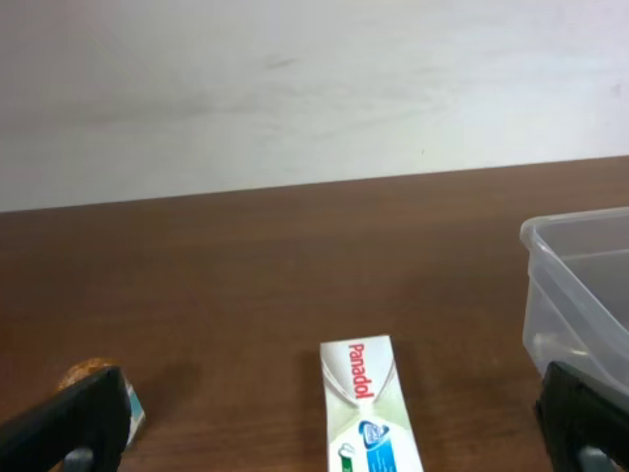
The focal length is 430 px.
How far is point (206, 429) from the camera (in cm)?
27.9
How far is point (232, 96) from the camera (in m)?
0.552
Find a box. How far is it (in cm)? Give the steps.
Pixel: (370, 430)
Endpoints: (326, 408), (404, 403)
Size in pixels = sqrt((404 - 326)^2 + (408 - 403)^2) = 78 px
Real size ≈ 4.6 cm
Distance = focal length * real size / size in pixels = 430 * 4.6 / 78 = 25.4 cm
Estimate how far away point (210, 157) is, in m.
0.589
